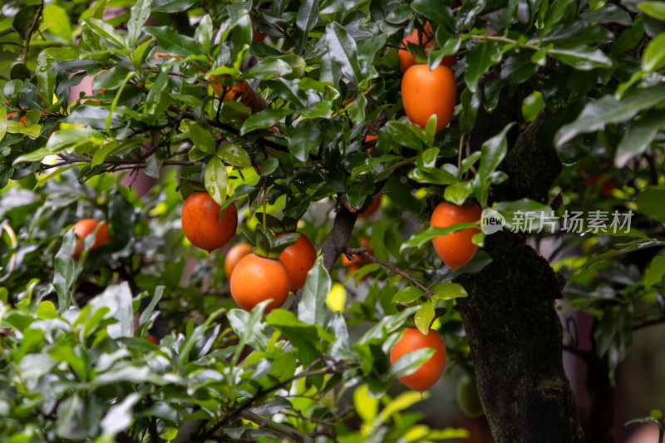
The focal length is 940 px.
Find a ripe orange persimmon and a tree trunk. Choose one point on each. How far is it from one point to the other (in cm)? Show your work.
Ripe orange persimmon: pixel (429, 95), depth ≈ 61.5 cm
Tree trunk: pixel (519, 301), depth ≈ 79.9 cm
Offset across the image ≈ 17.8 cm
Depth offset = 79.9 − 61.5 = 18.4 cm
Total distance = √(offset across the image² + depth offset²) = √(17.8² + 18.4²) = 25.6 cm
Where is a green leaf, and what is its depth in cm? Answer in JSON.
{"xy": [64, 271], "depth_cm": 67.6}
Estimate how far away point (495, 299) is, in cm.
79.8
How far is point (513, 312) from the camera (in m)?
0.797
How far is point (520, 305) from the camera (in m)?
0.798
